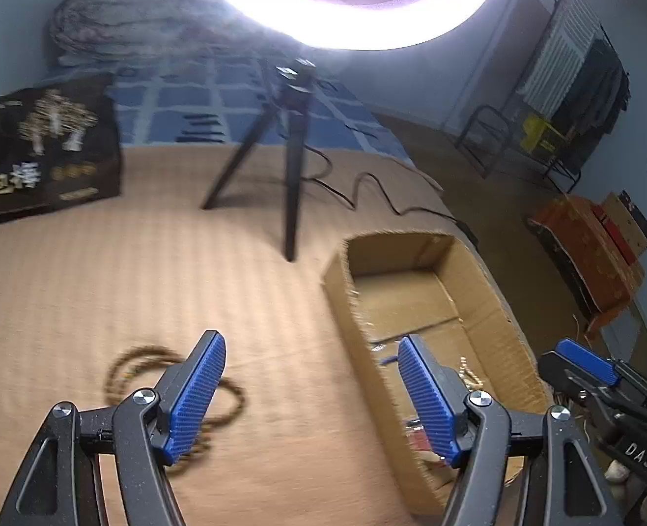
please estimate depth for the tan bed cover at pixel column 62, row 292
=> ~20.7cm
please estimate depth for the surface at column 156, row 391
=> ~7.1cm
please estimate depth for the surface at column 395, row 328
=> ~29.6cm
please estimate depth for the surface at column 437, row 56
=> ~139.6cm
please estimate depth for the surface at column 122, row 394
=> ~18.1cm
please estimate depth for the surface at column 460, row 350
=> ~30.7cm
